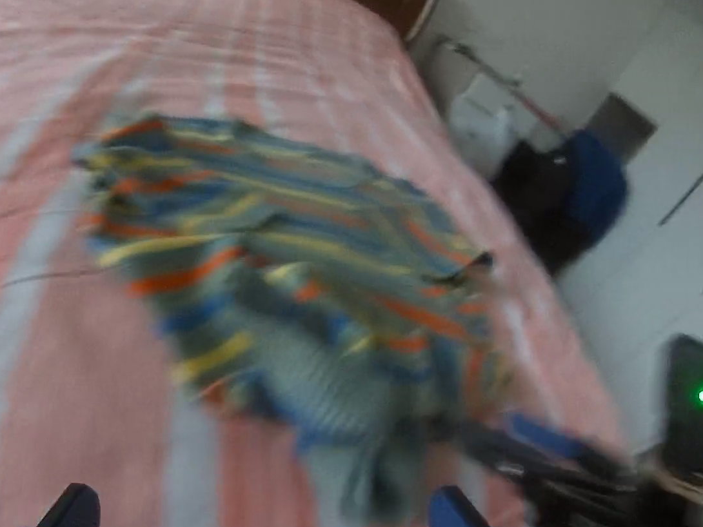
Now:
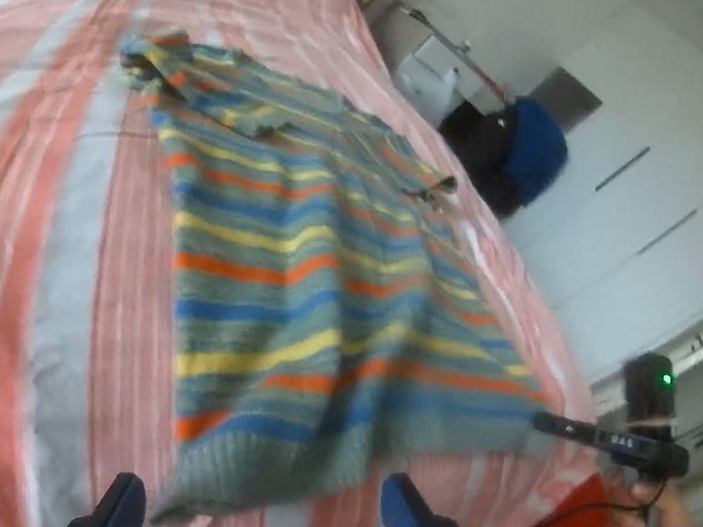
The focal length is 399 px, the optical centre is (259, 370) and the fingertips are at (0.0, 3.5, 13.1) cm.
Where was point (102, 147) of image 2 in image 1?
[23, 297]
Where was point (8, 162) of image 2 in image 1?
out of view
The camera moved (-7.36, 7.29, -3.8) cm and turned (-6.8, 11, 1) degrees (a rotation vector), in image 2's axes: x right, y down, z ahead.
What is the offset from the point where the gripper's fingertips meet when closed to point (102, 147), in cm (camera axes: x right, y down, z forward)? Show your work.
Match in image 1: (23, 297)
Lens distortion: large, but it has little effect on this depth
With the camera's turn undone = (23, 297) rotated by (6.8, -11, -1) degrees = (-108, 237)
Disparity in x = -108 − 102 = -210 px
Pixels from centre = -108 − 259 = -367 px
Depth = (focal length × move right − pixels from centre × move ahead) / disparity = (399 × (-7.36) − (-367) × (-3.8)) / (-210) = (-2936.64 − 1394.6) / (-210) = -4331.24 / (-210) = 20.6 cm
Right of the camera ≈ -9.8 cm
Down from the camera ≈ -13.9 cm
Offset = (right, down, depth) − fingertips = (-9.8, -13.9, 20.6) − (0.0, 3.5, 13.1) = (-9.8, -17.4, 7.5) cm
Would the fingertips close on that exact spot? no
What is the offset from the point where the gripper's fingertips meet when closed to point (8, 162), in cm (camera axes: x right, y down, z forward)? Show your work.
Match in image 1: out of view, so can't triangulate
Depth ≈ 16.4 cm
Right of the camera ≈ -13.8 cm
Down from the camera ≈ -11.4 cm
Offset = (right, down, depth) − fingertips = (-13.8, -11.4, 16.4) − (0.0, 3.5, 13.1) = (-13.8, -14.9, 3.3) cm
Would the fingertips close on that exact spot? no
